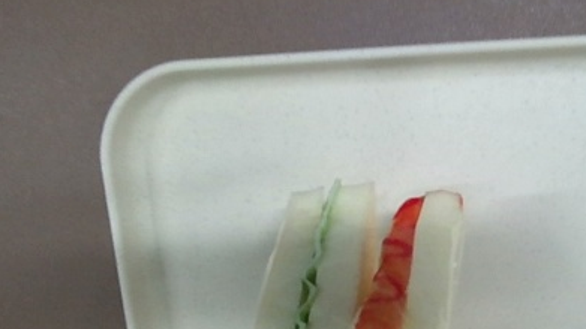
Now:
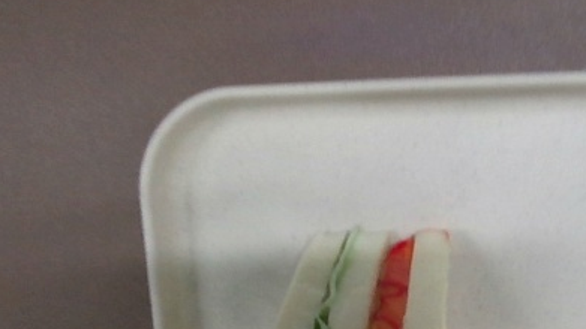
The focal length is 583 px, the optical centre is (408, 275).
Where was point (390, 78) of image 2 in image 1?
[335, 48]
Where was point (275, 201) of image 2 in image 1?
[231, 168]
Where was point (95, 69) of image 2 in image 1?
[52, 46]
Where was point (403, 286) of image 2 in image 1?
moved
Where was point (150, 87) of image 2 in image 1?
[107, 62]
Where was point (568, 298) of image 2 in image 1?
[509, 251]
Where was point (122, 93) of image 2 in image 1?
[79, 68]
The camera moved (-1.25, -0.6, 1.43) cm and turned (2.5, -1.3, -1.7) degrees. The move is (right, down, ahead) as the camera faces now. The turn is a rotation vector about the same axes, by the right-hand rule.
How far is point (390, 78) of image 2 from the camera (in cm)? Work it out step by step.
Match in image 1: (335, 48)
Lens distortion: small
With the camera's turn undone = (335, 48) rotated by (-2.5, 1.3, 1.7) degrees = (356, 76)
Parallax in x = 356 - 390 = -34 px
Pixels from centre = 356 - 408 = -52 px
Depth = (focal length * move right - pixels from centre * move ahead) / parallax = (583 * (-1.25) - (-52) * 1.43) / (-34) = (-728.75 - (-74.36)) / (-34) = -654.39 / (-34) = 19.2 cm
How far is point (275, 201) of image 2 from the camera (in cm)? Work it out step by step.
Match in image 1: (231, 168)
Lens distortion: small
With the camera's turn undone = (231, 168) rotated by (-2.5, 1.3, 1.7) degrees = (249, 190)
Parallax in x = 249 - 275 = -26 px
Pixels from centre = 249 - 408 = -159 px
Depth = (focal length * move right - pixels from centre * move ahead) / parallax = (583 * (-1.25) - (-159) * 1.43) / (-26) = (-728.75 - (-227.37)) / (-26) = -501.38 / (-26) = 19.3 cm
